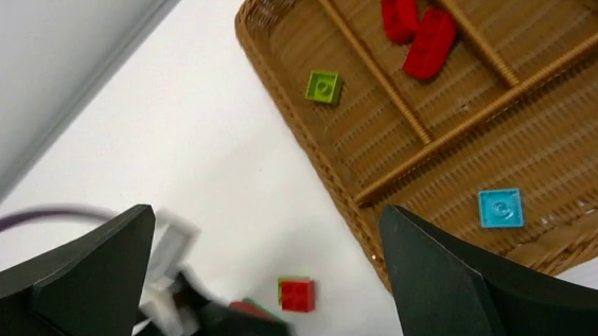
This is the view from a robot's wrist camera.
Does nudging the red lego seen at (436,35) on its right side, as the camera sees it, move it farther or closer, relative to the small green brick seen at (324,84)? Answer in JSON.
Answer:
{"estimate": "closer"}
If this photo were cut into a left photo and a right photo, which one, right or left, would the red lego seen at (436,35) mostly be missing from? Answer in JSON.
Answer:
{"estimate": "left"}
